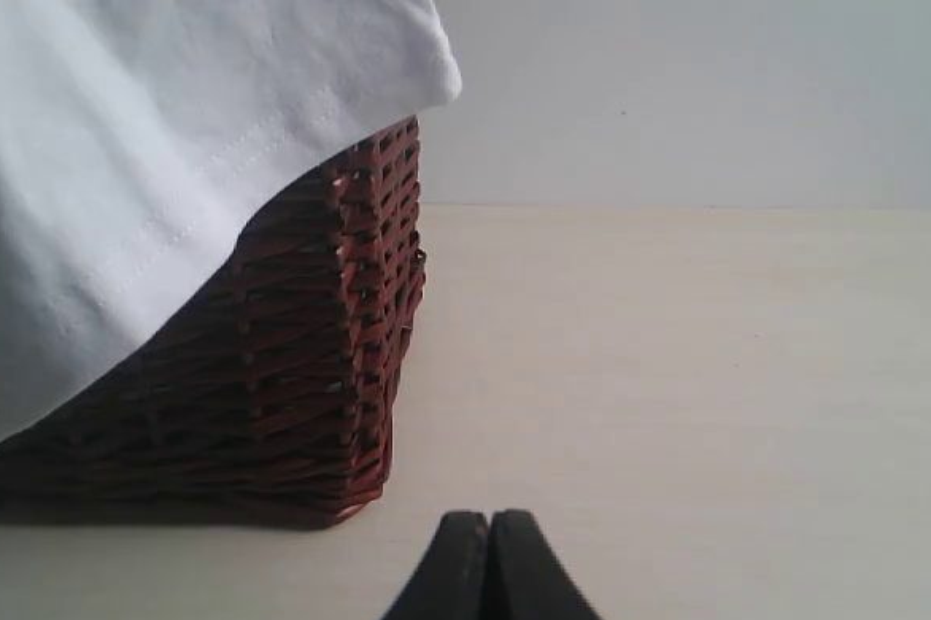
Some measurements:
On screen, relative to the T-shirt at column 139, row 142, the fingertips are lower.
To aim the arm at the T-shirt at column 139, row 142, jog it 8.5 centimeters left and 5.1 centimeters up.
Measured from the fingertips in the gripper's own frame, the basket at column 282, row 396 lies 8.0 centimeters left, 5.7 centimeters down and 19.2 centimeters forward.
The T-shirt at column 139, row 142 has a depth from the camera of 19.7 centimeters.
